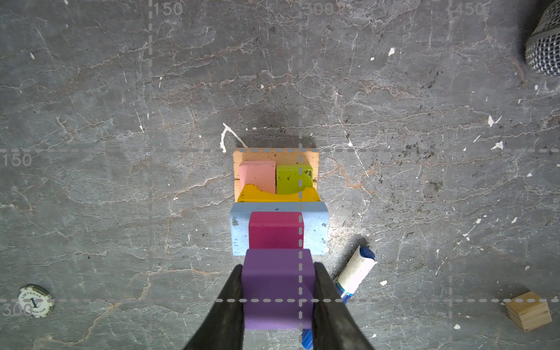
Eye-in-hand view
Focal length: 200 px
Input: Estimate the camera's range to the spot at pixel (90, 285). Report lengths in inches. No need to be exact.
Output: 9 in from the camera.
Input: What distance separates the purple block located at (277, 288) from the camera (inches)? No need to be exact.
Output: Looks like 3 in.
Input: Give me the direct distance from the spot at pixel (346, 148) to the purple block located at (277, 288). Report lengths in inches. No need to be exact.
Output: Somewhere around 5 in.
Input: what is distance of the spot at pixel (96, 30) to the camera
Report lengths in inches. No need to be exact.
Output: It's about 6 in away.
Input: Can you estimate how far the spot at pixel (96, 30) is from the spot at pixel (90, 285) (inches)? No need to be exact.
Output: Somewhere around 10 in.
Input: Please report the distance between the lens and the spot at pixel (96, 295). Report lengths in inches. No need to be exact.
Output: Approximately 9 in.
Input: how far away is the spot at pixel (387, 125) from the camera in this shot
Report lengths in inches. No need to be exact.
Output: I'd say 7 in.
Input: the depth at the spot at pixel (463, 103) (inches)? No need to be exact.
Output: Looks like 7 in.
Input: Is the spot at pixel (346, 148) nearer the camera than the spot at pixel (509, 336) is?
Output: Yes
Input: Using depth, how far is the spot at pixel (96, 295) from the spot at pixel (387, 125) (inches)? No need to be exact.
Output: That's roughly 14 in.
